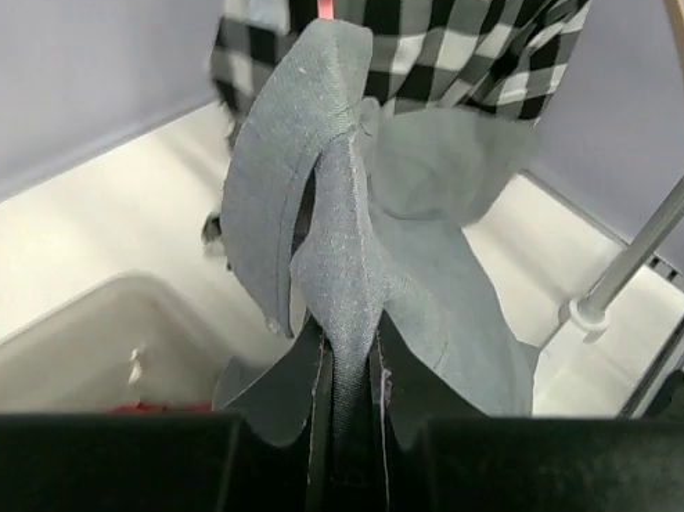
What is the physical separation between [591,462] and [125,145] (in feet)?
2.679

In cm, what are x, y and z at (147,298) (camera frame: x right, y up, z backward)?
(-19.3, -4.2, -54.3)

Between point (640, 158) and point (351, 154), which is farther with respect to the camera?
point (640, 158)

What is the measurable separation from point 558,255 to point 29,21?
2.315 feet

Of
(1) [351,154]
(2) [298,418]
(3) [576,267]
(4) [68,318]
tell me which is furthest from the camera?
(3) [576,267]

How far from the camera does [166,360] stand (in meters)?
0.581

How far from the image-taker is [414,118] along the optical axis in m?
0.526

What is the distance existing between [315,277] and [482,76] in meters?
0.622

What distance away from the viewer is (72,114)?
27.70 inches

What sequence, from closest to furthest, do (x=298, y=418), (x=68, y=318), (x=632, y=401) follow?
(x=298, y=418)
(x=68, y=318)
(x=632, y=401)

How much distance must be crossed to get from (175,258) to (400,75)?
1.129ft

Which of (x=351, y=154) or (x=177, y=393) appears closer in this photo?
(x=351, y=154)

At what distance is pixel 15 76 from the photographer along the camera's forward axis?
0.619 m

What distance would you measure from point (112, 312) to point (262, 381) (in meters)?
0.500

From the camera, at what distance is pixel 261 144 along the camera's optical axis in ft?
0.478

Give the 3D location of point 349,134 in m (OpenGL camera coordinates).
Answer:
(0.002, 0.029, -0.130)

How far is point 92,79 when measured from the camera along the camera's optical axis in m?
0.690

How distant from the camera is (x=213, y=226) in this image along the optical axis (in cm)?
68.8

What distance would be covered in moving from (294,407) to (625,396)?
0.662 metres

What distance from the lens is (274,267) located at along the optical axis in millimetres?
153

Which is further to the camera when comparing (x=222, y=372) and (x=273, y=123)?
(x=222, y=372)

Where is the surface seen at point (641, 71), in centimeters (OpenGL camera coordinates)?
(39.9, 24.7, -69.6)

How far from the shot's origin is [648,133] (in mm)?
734
